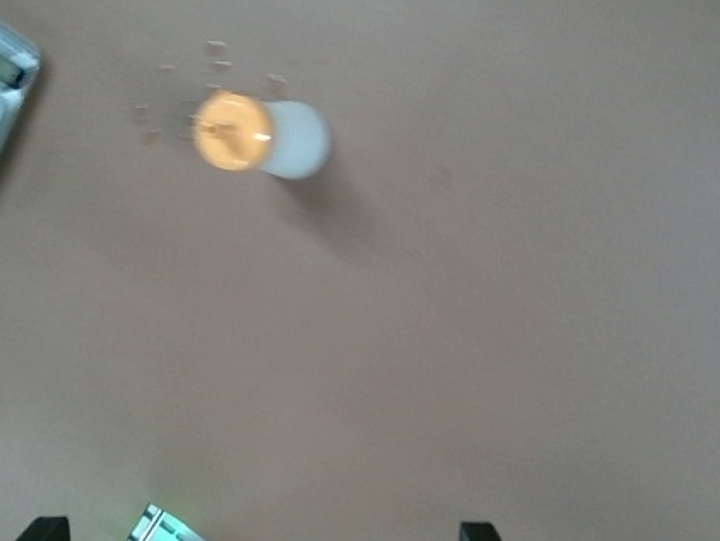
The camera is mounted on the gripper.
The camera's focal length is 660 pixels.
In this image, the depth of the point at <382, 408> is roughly 65 cm.
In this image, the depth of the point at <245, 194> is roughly 64 cm.
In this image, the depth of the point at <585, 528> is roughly 63 cm.
